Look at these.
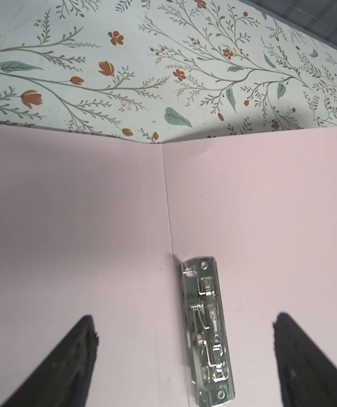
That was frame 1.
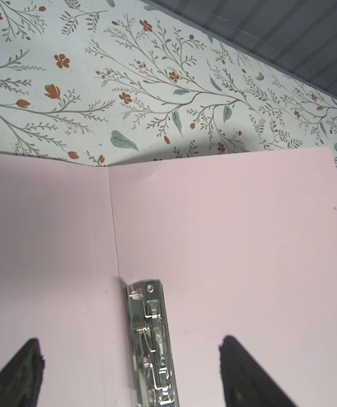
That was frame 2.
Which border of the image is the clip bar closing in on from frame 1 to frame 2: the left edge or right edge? left edge
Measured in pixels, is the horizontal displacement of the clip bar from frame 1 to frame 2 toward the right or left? left
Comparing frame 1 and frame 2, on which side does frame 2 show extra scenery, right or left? right
